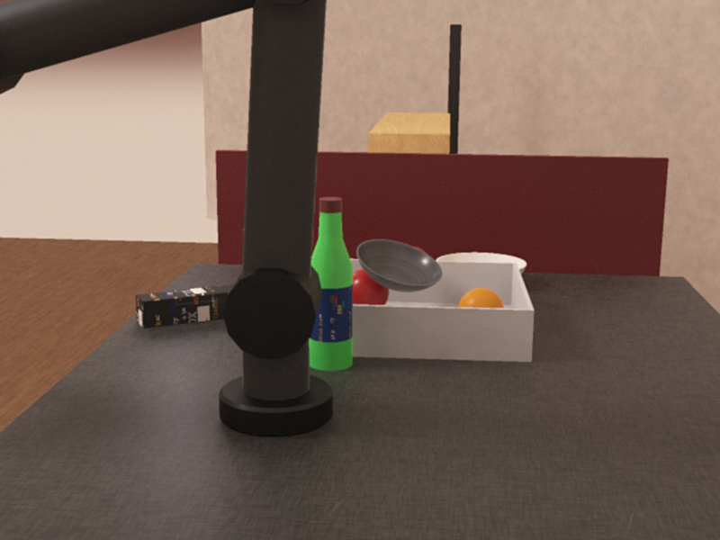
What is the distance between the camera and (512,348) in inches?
54.68

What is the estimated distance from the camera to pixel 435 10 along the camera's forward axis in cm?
555.5

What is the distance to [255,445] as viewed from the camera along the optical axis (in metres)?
1.099

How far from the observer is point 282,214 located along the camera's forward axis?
3.576 feet

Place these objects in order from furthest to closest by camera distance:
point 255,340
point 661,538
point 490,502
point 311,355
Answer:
point 311,355 > point 255,340 > point 490,502 > point 661,538

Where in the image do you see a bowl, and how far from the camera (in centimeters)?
(398, 265), 162.1 centimeters

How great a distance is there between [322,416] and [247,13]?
5.792 meters

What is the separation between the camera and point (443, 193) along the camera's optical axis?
2.166m

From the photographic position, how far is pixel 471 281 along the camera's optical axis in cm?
167.2

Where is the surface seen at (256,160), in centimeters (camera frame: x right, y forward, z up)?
(-11.3, 108.6, 12.0)

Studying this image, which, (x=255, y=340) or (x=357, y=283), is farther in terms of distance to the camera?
(x=357, y=283)

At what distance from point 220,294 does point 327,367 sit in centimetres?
30.7

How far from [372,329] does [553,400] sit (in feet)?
0.935

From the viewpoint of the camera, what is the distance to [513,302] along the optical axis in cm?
163.4

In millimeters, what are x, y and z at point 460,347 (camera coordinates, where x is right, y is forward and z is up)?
(141, 1394, -109)

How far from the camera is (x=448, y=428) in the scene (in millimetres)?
1151

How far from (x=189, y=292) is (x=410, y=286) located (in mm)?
356

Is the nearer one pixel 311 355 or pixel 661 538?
pixel 661 538
